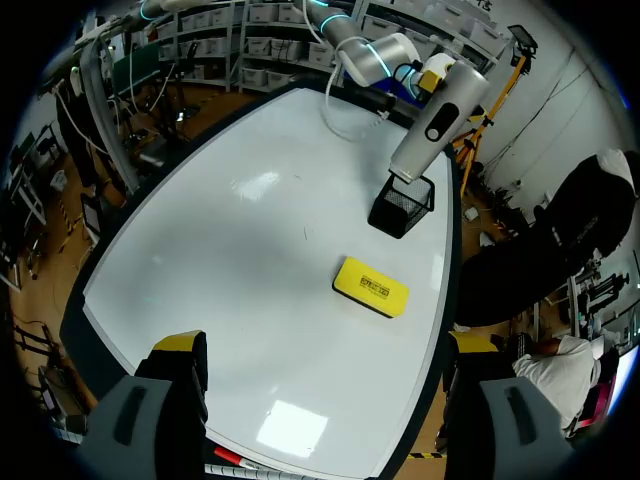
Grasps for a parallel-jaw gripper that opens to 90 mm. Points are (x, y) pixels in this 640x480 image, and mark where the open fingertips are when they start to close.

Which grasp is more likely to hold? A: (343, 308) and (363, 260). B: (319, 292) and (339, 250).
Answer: A

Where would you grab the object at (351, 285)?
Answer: [[345, 310], [375, 266]]

